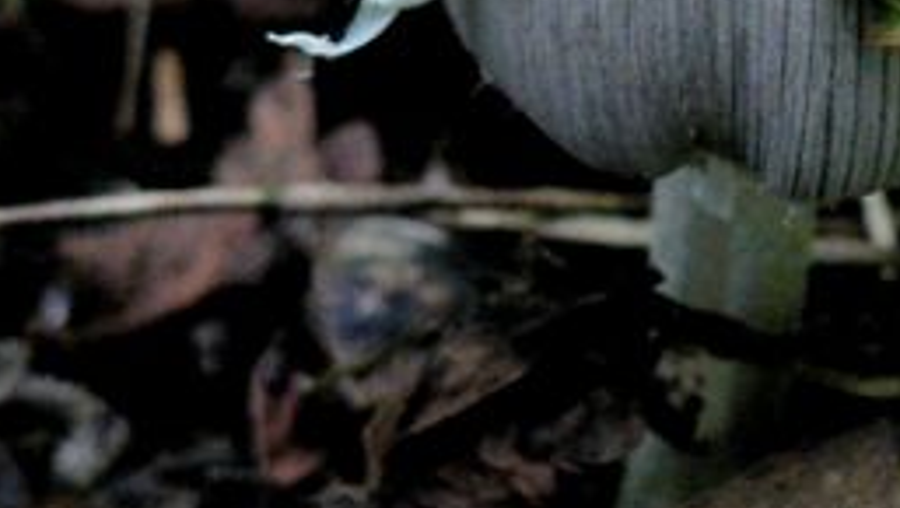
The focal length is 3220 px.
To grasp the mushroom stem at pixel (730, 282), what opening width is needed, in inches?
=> Roughly 0.3 in
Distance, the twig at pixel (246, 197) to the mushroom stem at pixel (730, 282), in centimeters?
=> Roughly 3.8 cm
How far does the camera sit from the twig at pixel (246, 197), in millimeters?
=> Roughly 225 mm
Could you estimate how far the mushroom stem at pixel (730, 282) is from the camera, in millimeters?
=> Roughly 207 mm
